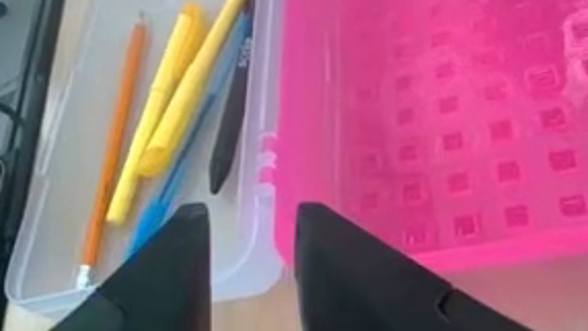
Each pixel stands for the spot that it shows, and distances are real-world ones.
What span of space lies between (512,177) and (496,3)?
84 mm

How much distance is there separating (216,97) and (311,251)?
24.6 cm

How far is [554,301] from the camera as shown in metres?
0.214

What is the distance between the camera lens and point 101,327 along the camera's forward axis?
2.45 inches

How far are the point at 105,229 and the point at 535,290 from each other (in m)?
0.202

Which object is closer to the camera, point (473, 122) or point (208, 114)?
point (473, 122)

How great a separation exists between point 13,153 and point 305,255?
1.152 feet

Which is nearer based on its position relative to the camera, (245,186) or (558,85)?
(558,85)

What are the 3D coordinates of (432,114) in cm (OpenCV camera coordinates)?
(5.3, -2.1, 26.9)

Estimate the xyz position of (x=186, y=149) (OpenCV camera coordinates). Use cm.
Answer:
(-5.5, -0.8, 32.7)

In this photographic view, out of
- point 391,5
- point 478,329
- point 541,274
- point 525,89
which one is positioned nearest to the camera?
point 478,329

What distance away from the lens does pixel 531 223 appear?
8.98 inches

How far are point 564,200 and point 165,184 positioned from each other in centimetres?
17.7

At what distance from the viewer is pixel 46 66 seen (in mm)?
449

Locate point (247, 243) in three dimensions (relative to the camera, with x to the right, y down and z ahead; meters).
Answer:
(-0.019, 0.031, 0.264)

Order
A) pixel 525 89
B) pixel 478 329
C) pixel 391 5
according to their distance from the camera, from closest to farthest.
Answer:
pixel 478 329
pixel 525 89
pixel 391 5

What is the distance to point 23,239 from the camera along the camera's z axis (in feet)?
1.094

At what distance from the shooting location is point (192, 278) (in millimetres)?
75

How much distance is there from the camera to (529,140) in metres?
0.243

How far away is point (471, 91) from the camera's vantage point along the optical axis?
10.45 inches

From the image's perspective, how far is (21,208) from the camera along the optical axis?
378mm

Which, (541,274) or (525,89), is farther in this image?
(525,89)

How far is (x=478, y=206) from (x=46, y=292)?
0.212 metres
